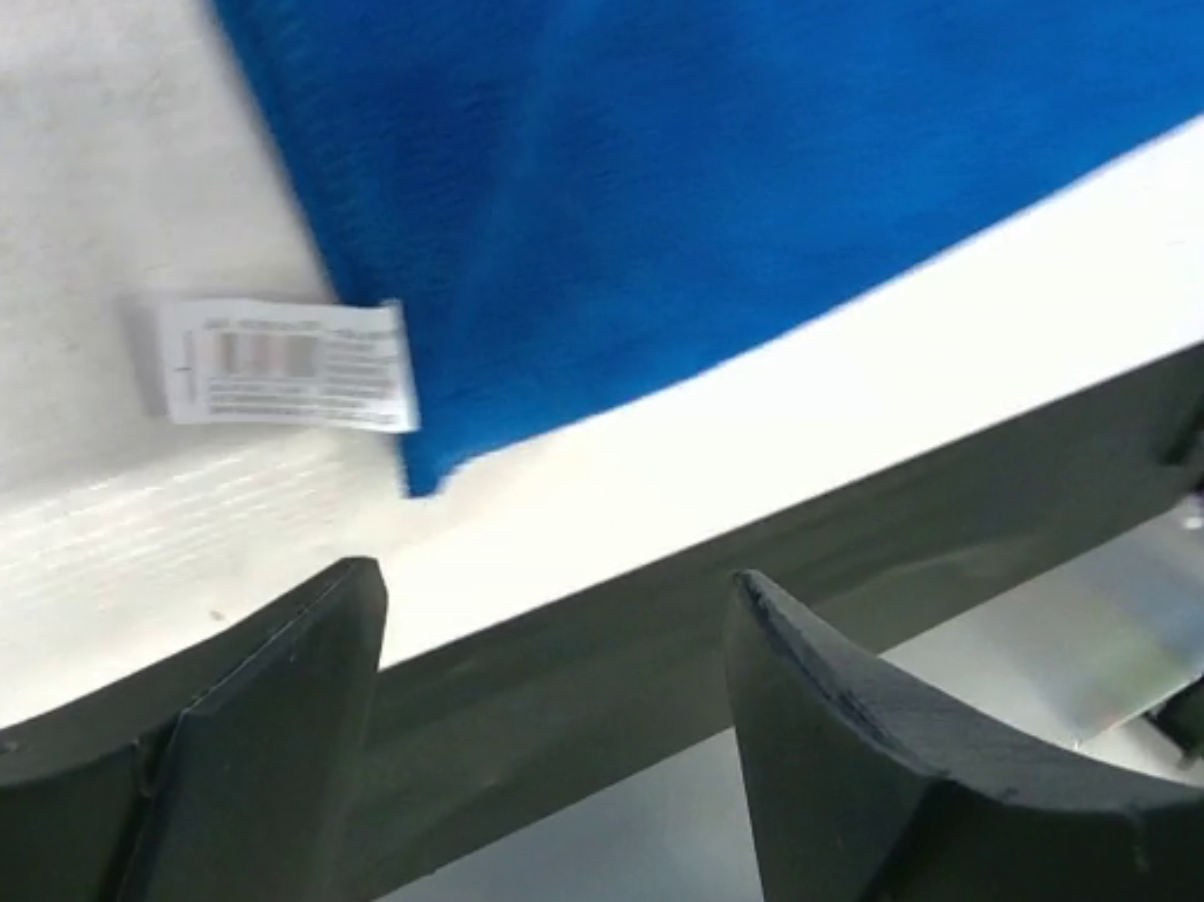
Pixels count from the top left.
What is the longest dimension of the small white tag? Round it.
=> It comes to about 0.04 meters.
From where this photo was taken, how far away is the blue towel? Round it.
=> It's 0.15 meters away.
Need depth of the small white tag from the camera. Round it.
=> Maybe 0.15 meters.
